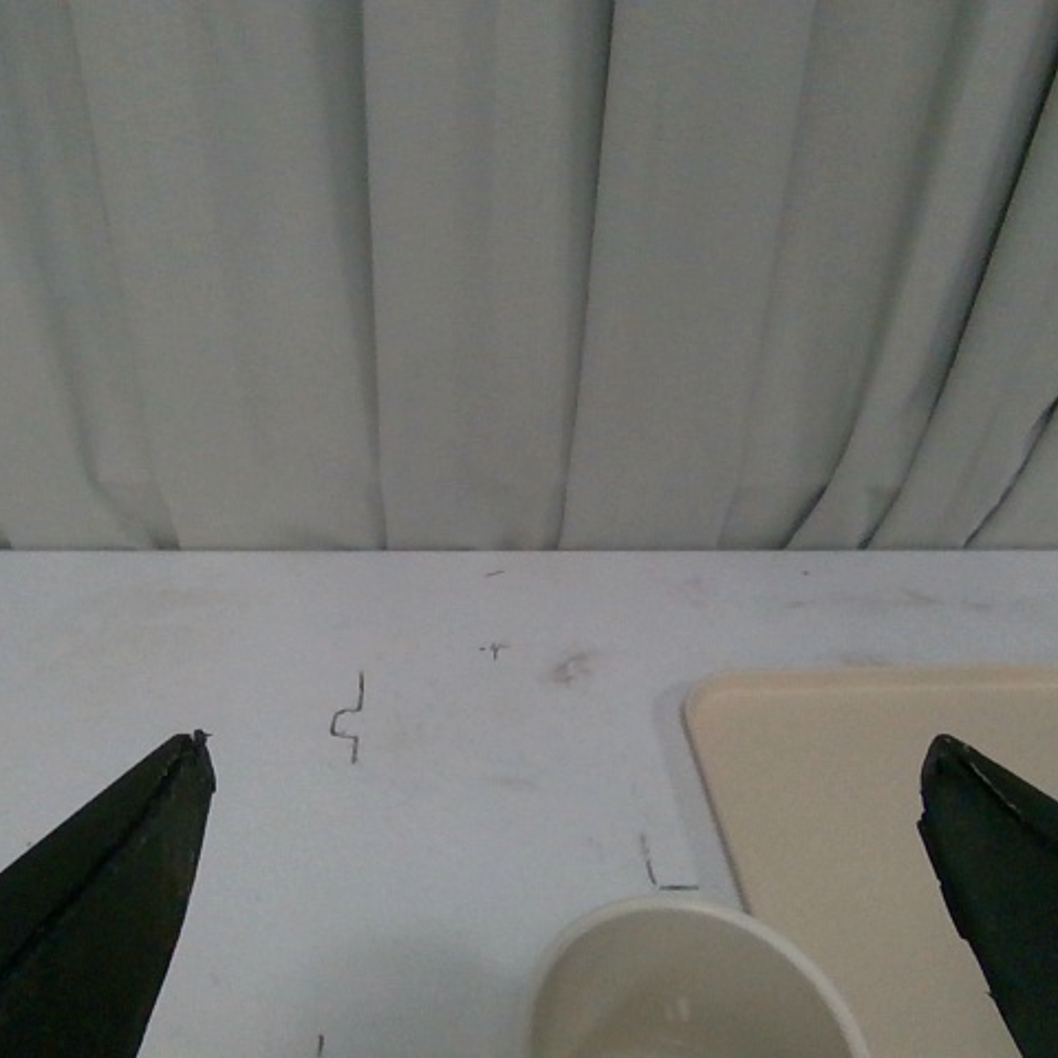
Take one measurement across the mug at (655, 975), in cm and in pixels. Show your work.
Physical span ≈ 8.3 cm
Opposite edges: (541, 975), (825, 975)
Span in the image = 825 - 541 = 284 px
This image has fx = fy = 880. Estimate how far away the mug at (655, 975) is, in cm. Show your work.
Distance = focal length × physical span / span in the image = 880 × 8.3 / 284 = 25.7 cm
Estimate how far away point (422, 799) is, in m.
0.42
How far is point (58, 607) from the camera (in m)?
0.56
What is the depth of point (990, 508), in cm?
59.7
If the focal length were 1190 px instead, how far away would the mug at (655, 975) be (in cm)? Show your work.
Distance = focal length × physical span / span in the image = 1190 × 8.3 / 284 = 34.8 cm
